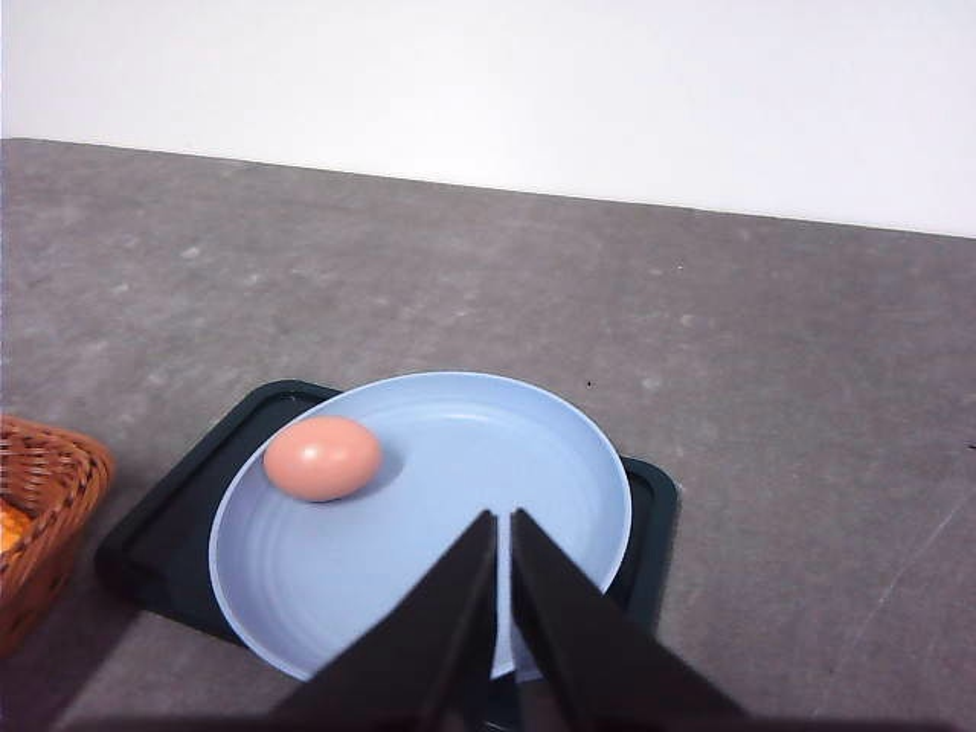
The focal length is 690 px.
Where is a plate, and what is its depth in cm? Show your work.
Position in the image: (307, 575)
Opposite edges: (212, 528), (628, 522)
Apparent size = sqrt((628 - 212)^2 + (528 - 522)^2) = 416 px
Physical size: about 19.5 cm
Distance = focal length * physical size / apparent size = 690 * 19.5 / 416 = 32.3 cm
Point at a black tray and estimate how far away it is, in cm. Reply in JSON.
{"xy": [150, 560], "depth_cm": 34.3}
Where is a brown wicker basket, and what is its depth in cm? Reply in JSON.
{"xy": [55, 471], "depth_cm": 32.5}
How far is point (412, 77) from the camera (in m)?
0.680
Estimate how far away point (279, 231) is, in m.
0.644
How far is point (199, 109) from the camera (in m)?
0.768
